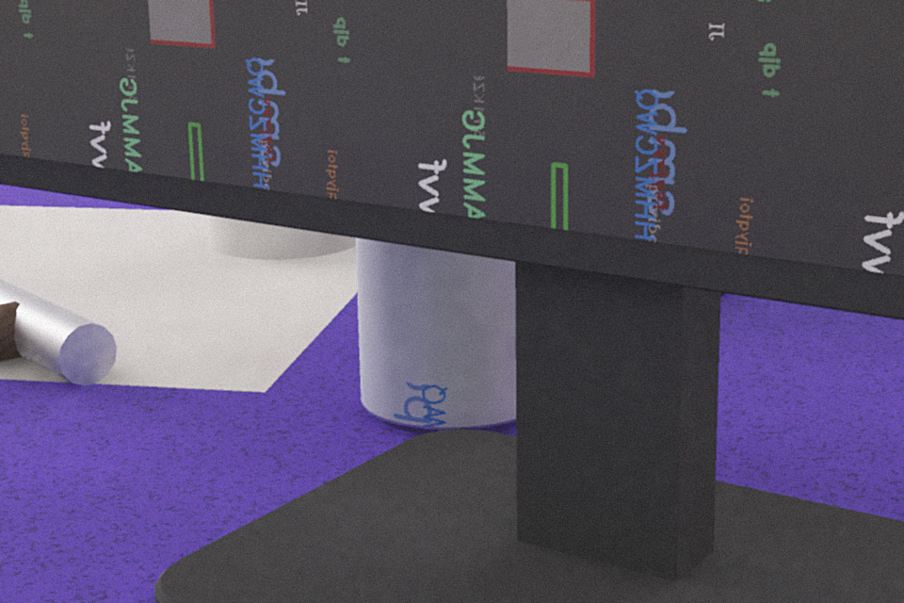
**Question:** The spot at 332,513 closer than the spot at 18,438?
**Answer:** Yes.

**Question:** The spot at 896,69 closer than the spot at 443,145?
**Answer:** Yes.

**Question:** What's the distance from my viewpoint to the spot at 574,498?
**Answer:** 50 centimetres.

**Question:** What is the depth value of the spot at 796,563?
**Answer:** 50 centimetres.

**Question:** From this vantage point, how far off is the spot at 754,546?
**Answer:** 51 centimetres.

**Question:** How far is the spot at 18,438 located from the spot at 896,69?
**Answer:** 38 centimetres.

